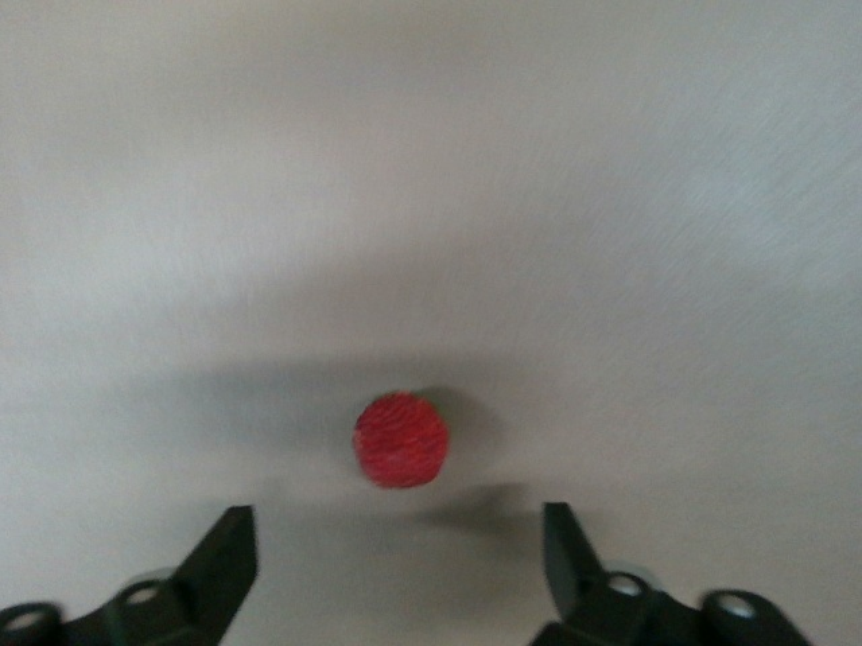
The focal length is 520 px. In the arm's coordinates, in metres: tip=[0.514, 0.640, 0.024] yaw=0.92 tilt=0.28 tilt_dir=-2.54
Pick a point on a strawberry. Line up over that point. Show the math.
Strawberry: at (400, 440)
Where the gripper would land: (422, 488)
Offset right in the image ≈ 0.001 m
Offset up in the image ≈ 0.023 m
Image right, in the arm's axes = (cos(yaw), sin(yaw)) = (cos(0.92), sin(0.92)) = (0.606, 0.796)
Image up, in the arm's axes = (-sin(yaw), cos(yaw)) = (-0.796, 0.606)
Move = offset right * image right + offset up * image up = 0.001 * (0.606, 0.796) + 0.023 * (-0.796, 0.606) = (-0.018, 0.015) m
Target = tip + move = (0.514, 0.640) + (-0.018, 0.015) = (0.496, 0.655) m
Distance to move = sqrt((-0.018)^2 + 0.015^2) = 0.023 m
Lined up before the move (within 0.02 m)? 0.023 >= 0.02, so no
